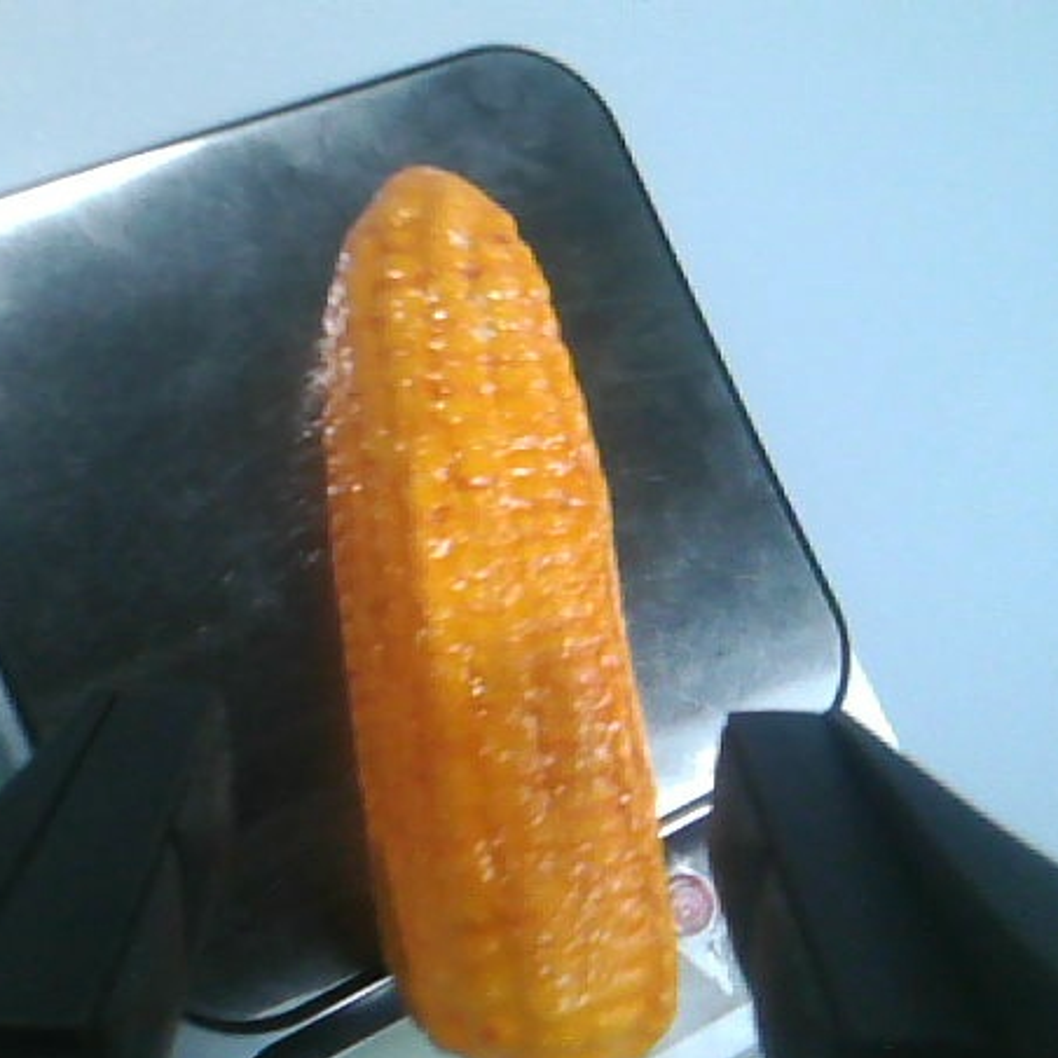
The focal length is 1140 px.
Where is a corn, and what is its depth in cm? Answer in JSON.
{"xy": [525, 923], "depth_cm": 14.9}
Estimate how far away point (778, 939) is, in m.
0.088
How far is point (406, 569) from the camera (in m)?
0.154
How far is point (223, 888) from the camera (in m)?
0.181
